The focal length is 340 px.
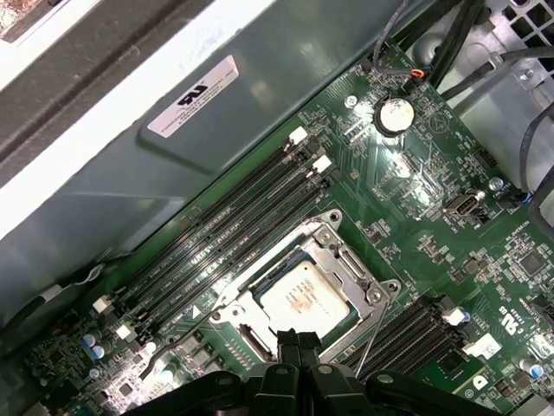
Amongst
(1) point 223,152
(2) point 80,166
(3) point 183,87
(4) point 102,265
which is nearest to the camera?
(2) point 80,166

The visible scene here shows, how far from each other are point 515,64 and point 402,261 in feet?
0.474

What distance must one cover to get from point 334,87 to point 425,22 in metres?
0.078

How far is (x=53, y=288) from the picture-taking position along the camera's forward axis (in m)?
0.169

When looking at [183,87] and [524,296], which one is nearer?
[183,87]

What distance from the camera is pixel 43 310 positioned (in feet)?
0.581

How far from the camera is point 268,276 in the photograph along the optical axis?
8.10 inches

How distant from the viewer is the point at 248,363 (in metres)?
0.210

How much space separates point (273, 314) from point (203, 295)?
0.044 meters

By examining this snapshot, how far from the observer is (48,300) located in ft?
0.546

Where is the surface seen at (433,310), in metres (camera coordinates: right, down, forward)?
(0.091, 0.057, 0.197)

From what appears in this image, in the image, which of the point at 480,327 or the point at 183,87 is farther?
the point at 480,327

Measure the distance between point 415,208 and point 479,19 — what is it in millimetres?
130

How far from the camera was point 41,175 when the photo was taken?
0.197 ft

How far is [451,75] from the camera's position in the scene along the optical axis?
8.65 inches

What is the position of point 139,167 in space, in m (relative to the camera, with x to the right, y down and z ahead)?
(-0.045, -0.015, 0.111)

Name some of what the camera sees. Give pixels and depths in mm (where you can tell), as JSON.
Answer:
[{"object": "thin wire locking lever", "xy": [371, 339]}, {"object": "cpu cover", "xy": [344, 259], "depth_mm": 202}]

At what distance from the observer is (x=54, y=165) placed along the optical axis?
0.060 metres
